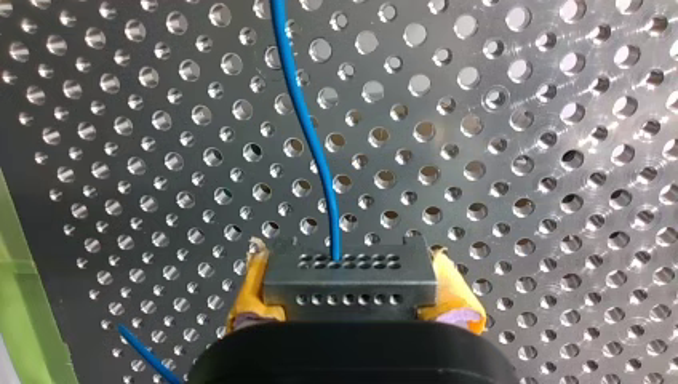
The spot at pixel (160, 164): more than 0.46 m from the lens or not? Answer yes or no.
No.

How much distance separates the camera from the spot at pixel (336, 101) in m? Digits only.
0.213

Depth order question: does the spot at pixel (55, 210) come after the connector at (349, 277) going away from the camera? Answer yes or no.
Yes.

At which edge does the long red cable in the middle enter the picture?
The long cable is blue, not red, and it enters at the top edge.

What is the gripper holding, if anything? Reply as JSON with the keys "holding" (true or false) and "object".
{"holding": true, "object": "grey block with rows of small holes"}

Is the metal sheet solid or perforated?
The metal sheet is perforated, with holes all over it.

